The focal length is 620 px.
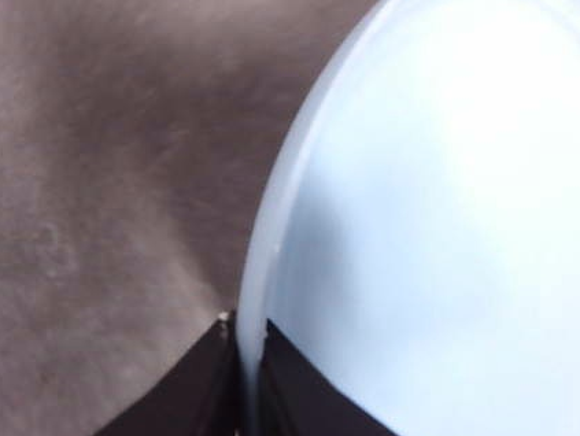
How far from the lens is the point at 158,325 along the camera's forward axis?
245 mm

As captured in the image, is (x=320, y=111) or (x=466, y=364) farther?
(x=466, y=364)

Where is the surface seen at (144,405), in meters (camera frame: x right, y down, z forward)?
(-0.021, 0.027, 0.090)

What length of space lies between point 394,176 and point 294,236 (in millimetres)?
35

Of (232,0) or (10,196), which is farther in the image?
(232,0)

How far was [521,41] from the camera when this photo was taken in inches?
7.20

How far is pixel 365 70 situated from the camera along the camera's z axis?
0.498 feet

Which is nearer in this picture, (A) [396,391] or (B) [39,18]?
(A) [396,391]

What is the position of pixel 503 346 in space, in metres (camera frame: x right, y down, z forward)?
(0.063, 0.038, 0.192)

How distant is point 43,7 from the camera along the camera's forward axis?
267 millimetres

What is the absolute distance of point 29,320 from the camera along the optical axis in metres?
0.241

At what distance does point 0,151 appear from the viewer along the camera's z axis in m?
0.253

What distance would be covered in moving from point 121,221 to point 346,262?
4.99 inches

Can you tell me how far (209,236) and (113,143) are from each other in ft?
0.188

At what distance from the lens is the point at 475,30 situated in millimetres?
172

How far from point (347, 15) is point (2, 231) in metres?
0.175

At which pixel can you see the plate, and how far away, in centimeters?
[481, 209], 18.3 centimeters

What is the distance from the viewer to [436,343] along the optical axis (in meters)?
0.176
